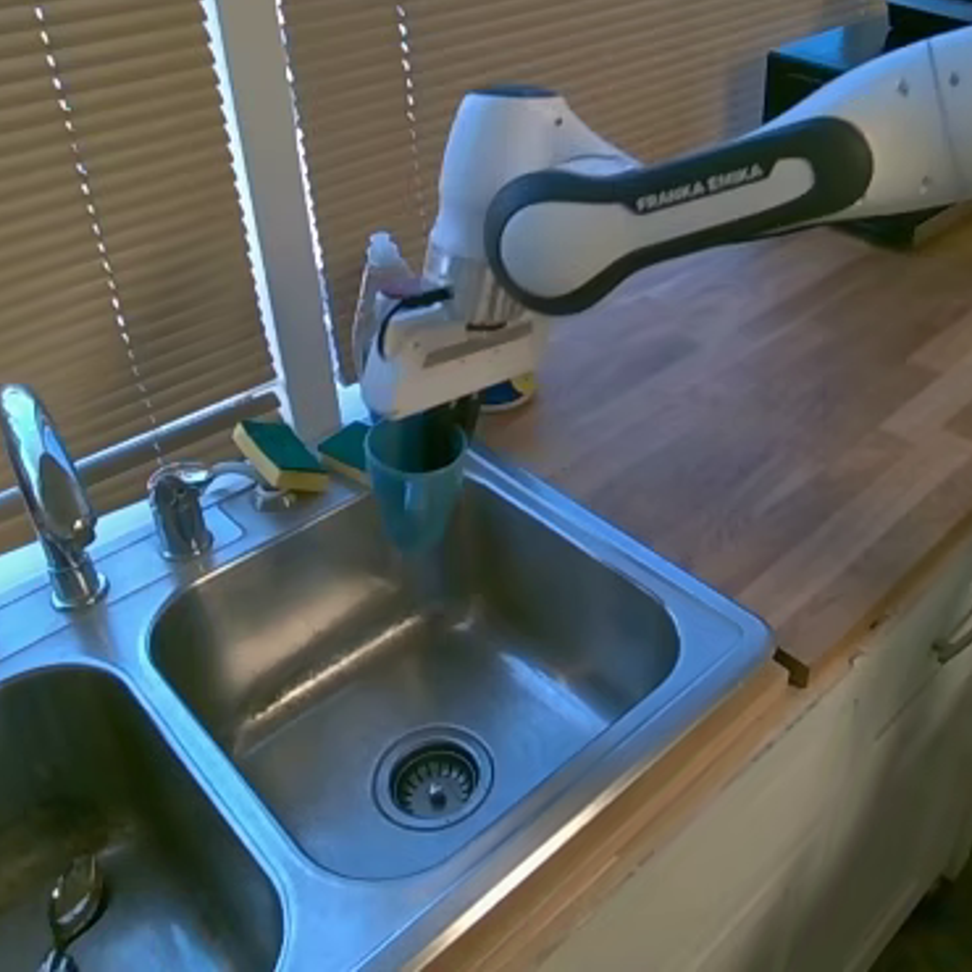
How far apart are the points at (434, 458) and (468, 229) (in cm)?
21.7
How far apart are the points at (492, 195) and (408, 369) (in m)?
0.147
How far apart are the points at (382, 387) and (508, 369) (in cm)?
14.8
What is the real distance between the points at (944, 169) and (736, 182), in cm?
13.7
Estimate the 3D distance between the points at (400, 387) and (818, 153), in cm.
35.5
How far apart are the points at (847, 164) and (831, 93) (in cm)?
6.1
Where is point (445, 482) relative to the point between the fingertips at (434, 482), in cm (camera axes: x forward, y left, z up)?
-0.9, -1.0, 0.1
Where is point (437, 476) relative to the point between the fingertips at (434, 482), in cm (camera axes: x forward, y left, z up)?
-1.8, -0.5, 0.7
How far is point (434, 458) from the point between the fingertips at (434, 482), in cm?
3.4
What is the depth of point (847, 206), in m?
0.683
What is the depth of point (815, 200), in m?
0.673
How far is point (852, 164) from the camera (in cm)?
66.7
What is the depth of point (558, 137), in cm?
79.0
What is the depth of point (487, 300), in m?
0.826
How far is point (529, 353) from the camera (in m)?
0.942
